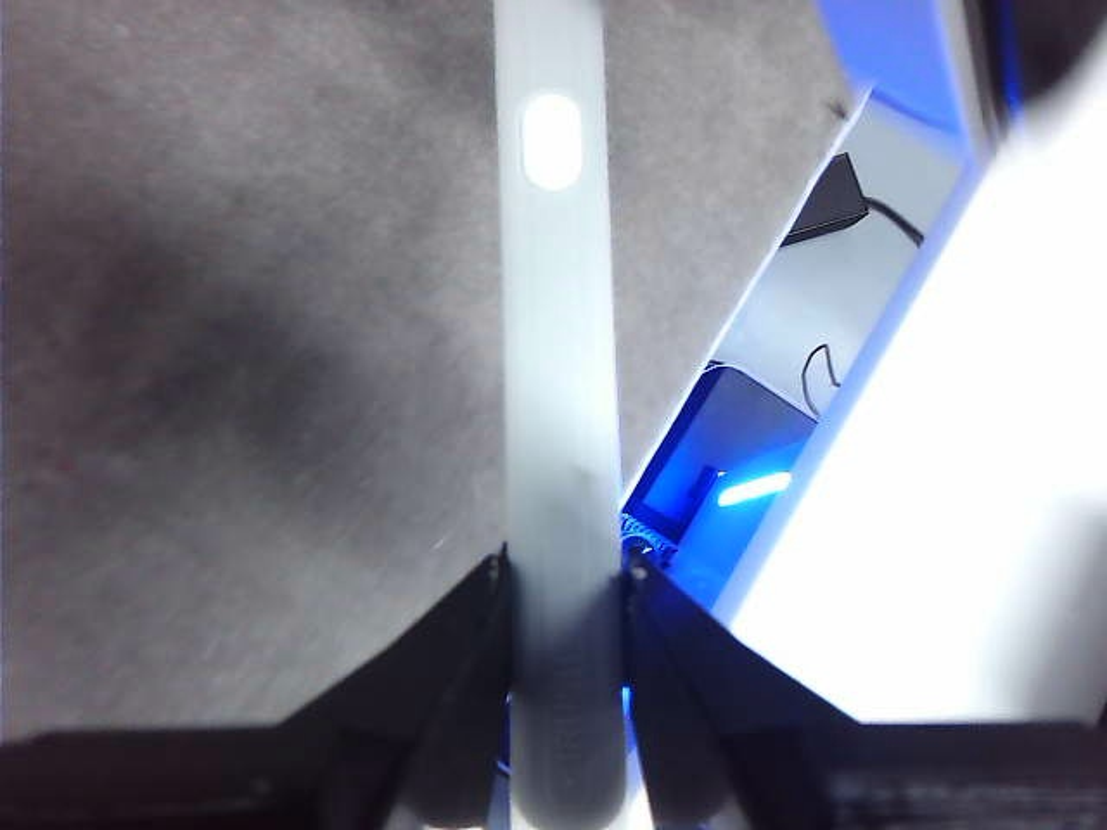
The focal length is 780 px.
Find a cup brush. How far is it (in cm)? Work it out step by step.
Position in the image: (559, 348)
Endpoints: (503, 416), (619, 413)
Size in the image = √((619 − 503)² + (416 − 413)²) = 116 px
Actual size ≈ 1.8 cm
Distance = focal length × actual size ÷ size in the image = 780 × 1.8 ÷ 116 = 12.1 cm
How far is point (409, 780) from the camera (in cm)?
7.5
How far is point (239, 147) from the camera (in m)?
0.253
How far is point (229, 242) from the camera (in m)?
0.248
